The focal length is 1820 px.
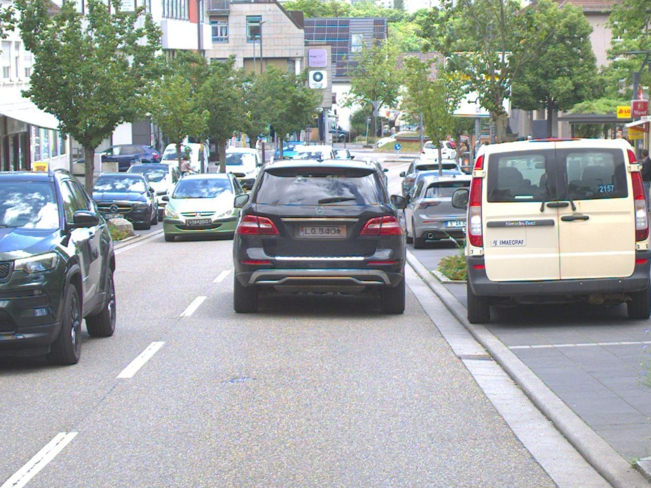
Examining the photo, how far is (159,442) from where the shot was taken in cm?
1075

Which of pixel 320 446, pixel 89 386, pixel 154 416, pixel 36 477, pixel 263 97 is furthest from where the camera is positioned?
pixel 263 97

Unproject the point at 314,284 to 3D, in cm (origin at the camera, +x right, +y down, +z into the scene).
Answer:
(-12, 43, 1923)

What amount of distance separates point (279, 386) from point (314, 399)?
0.72m

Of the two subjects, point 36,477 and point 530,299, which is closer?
point 36,477

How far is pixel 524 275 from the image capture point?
17.9 meters

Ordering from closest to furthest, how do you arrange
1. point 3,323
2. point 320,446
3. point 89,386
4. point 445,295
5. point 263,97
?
point 320,446
point 89,386
point 3,323
point 445,295
point 263,97

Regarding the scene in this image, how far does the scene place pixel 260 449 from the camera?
1055cm

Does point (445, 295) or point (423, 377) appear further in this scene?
point (445, 295)

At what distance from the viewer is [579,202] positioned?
17.8 metres

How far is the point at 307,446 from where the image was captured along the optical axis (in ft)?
34.8

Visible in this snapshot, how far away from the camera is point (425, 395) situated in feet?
42.9

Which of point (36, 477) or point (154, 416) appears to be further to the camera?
point (154, 416)

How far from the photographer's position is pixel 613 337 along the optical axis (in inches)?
666

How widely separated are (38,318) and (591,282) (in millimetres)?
5816

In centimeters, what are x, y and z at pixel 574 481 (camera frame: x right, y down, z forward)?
(129, 123, 943)

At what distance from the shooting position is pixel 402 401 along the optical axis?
12665 mm

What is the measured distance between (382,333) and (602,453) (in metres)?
7.78

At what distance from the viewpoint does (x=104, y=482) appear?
9.24 metres

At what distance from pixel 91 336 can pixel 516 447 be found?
5378 millimetres

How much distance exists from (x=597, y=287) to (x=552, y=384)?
14.6 ft

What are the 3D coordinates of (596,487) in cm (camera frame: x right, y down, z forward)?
(139, 124, 931)

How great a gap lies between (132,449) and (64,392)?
2731mm
